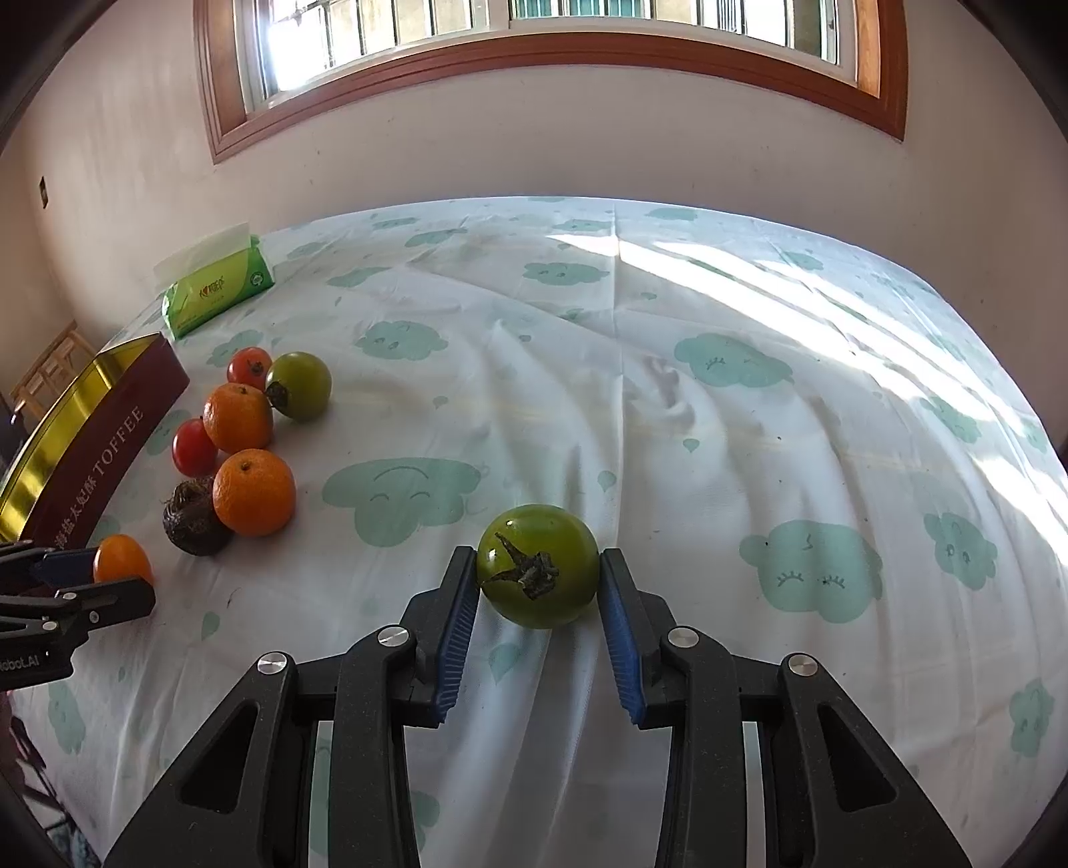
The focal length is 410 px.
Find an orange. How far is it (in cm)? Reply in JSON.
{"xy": [253, 493], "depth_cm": 13.2}
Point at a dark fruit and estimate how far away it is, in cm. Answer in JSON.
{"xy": [194, 529], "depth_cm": 12.9}
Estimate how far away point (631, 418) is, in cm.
18.1
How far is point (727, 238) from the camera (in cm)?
36.0
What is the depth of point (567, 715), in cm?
10.2
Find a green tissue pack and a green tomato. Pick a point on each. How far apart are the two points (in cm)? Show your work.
Green tissue pack: pixel (224, 269), depth ≈ 30.3 cm
Green tomato: pixel (539, 561), depth ≈ 10.2 cm
Gap in the image plane ≈ 39.1 cm
Depth gap = 30.3 − 10.2 = 20.1 cm
Distance = √(gap in the image plane² + depth gap²) = √(39.1² + 20.1²) = 44.0 cm
